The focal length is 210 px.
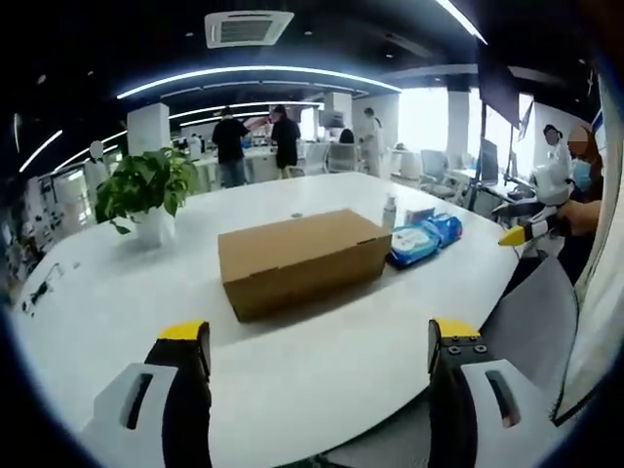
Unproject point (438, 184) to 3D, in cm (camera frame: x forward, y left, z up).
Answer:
(260.0, -173.3, 70.0)

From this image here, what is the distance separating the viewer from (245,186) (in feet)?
3.586

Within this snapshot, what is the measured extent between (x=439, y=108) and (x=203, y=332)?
18.719 feet

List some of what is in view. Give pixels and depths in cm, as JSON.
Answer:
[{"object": "white table", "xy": [322, 370], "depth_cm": 22.3}, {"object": "potted plant", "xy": [146, 190], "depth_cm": 39.3}, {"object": "brown cardboard shoe box", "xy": [302, 258], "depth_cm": 30.1}]

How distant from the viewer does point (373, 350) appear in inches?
9.77

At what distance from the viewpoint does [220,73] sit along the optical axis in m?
3.061

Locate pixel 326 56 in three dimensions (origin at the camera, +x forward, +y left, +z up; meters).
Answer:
(3.132, -0.134, 3.694)

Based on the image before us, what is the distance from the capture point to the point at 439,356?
0.072m

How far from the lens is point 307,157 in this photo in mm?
2689

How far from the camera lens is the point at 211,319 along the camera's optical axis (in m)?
0.291

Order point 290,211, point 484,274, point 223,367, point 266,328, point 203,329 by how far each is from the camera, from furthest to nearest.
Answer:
point 290,211 > point 484,274 > point 266,328 > point 223,367 > point 203,329

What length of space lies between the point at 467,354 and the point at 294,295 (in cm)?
28.2

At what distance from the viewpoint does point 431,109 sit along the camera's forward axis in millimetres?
3961

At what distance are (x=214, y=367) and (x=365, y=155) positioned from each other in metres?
3.940

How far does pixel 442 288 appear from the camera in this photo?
351 mm

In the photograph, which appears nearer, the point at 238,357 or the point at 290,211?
the point at 238,357

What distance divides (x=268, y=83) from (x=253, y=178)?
10.692ft

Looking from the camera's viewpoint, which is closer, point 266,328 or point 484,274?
point 266,328
